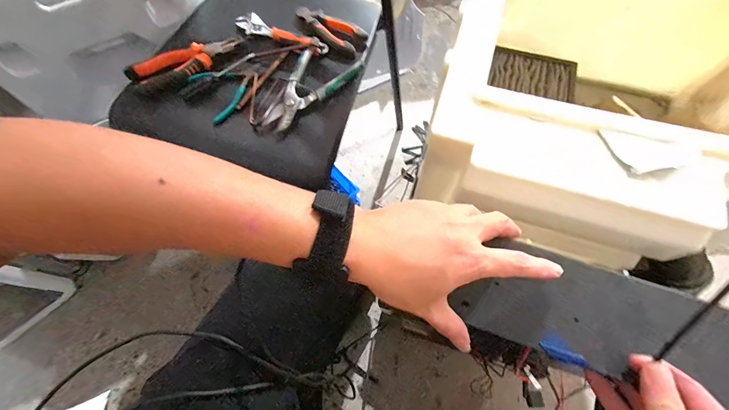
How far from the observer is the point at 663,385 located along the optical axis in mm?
217

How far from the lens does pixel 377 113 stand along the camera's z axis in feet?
3.423

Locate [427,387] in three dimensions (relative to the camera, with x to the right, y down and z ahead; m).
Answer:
(0.150, 0.434, 0.752)

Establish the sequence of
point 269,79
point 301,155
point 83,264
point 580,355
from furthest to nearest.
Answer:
point 83,264
point 269,79
point 301,155
point 580,355

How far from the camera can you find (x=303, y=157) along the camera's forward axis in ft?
1.615

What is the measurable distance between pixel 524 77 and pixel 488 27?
23.5cm

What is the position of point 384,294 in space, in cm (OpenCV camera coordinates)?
(1.3, 5.9, 21.0)

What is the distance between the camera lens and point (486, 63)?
13.54 inches

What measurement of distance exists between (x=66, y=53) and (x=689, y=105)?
3.631ft

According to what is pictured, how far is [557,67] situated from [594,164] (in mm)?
333

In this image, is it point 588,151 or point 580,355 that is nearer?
point 580,355

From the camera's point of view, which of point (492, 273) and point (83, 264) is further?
point (83, 264)

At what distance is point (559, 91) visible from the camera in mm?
529

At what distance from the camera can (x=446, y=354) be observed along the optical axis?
0.767m

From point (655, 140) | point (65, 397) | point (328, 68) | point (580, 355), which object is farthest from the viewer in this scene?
point (65, 397)

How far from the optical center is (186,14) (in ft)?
2.019

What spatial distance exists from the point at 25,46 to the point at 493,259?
2.755ft

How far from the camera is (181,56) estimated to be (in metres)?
0.538

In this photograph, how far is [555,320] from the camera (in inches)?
9.94

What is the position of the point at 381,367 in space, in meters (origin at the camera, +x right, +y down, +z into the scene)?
(0.043, 0.404, 0.788)

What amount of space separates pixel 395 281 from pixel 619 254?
1.065 ft

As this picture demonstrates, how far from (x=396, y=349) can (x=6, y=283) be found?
35.75 inches

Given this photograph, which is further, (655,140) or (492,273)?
(655,140)
